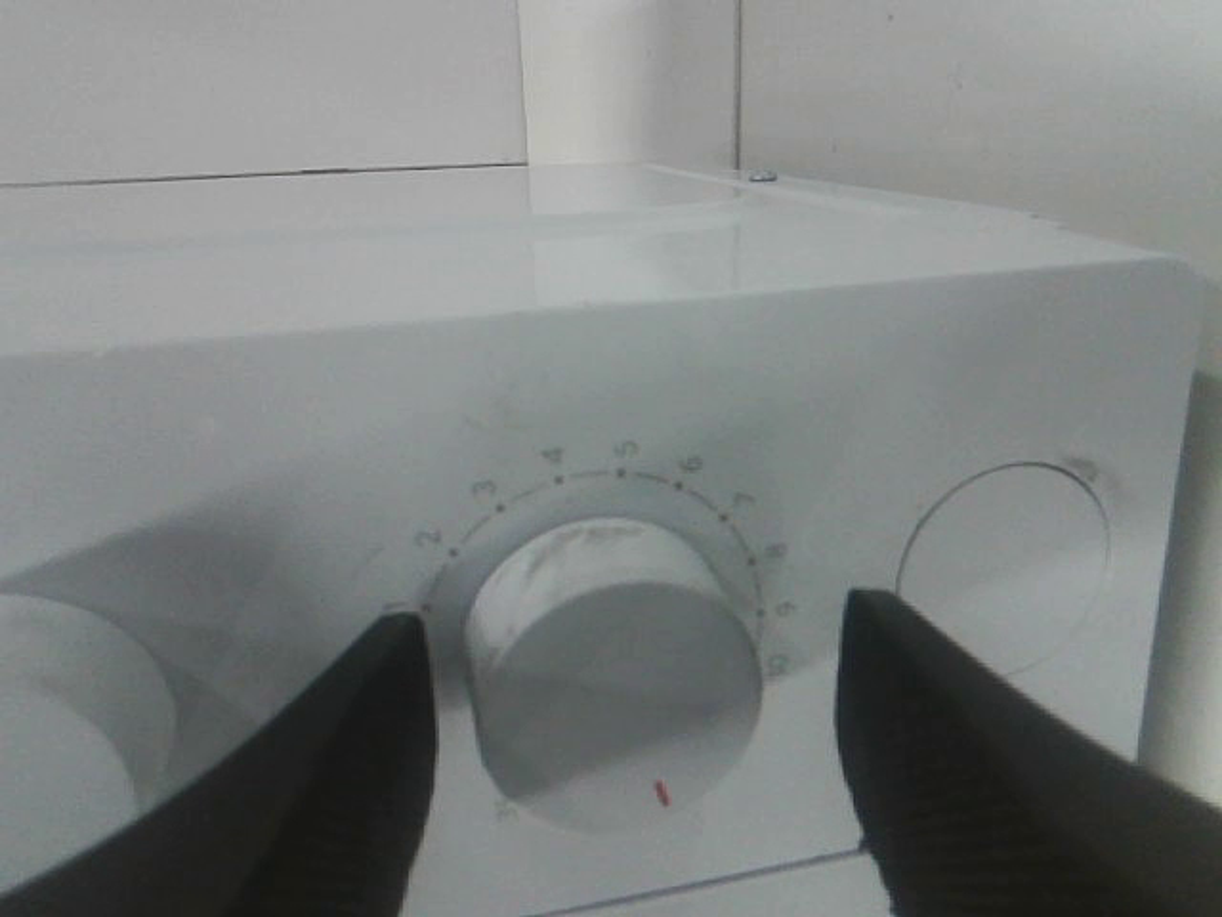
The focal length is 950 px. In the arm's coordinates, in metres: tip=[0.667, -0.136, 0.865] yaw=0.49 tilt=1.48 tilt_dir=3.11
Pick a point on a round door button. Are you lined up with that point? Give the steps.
Round door button: at (1001, 566)
Going straight down, the gripper lands at: (613, 671)
Offset right in the picture ~ -0.011 m, ignoring height (the point only appears right of the landing spot because of the viewpoint)
Offset up in the picture ~ 0.014 m
Picture right, in the arm's axes = (cos(yaw), sin(yaw)) = (cos(0.49), sin(0.49)) = (0.882, 0.471)
Picture up, in the arm's axes = (-sin(yaw), cos(yaw)) = (-0.471, 0.882)
Move = offset right * picture right + offset up * picture up = -0.011 * (0.882, 0.471) + 0.014 * (-0.471, 0.882) = (-0.016, 0.007) m
Target = tip + move = (0.667, -0.136) + (-0.016, 0.007) = (0.651, -0.129) m
Distance to move = sqrt((-0.016)**2 + 0.007**2) = 0.017 m
Lined up (within 0.02 m)? 0.017 < 0.02, so yes
